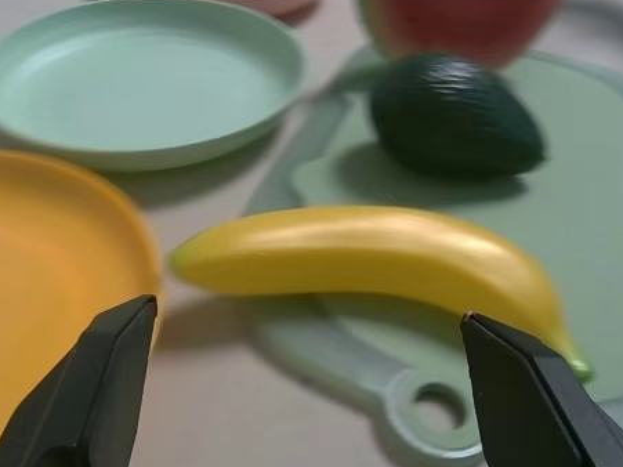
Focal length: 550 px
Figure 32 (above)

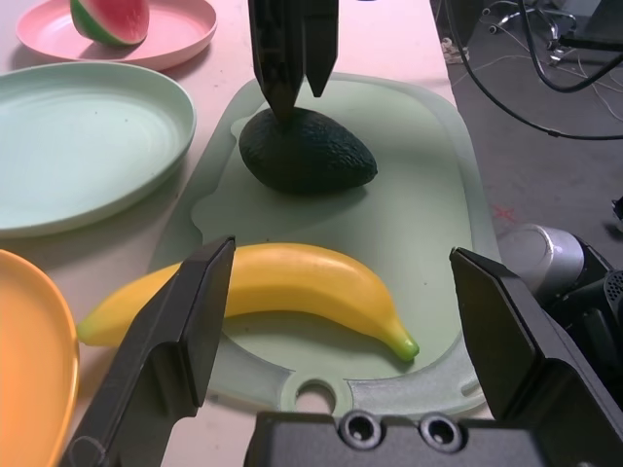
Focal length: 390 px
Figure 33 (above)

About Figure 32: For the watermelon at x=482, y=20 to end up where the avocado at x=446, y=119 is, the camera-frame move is 0.043 metres left, 0.079 metres down and 0.065 metres back.
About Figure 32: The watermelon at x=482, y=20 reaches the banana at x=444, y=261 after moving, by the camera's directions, 0.063 metres left, 0.148 metres down and 0.120 metres back.
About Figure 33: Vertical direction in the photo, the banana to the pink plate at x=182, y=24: up.
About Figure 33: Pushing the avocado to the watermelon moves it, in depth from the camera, farther
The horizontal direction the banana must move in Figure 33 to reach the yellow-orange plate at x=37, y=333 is left.
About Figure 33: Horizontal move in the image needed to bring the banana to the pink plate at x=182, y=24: left.
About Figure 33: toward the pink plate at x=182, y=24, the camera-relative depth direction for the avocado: farther
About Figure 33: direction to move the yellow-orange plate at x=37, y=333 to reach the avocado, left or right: right
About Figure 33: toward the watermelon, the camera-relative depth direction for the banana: farther
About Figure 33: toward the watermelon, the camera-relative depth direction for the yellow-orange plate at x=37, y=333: farther
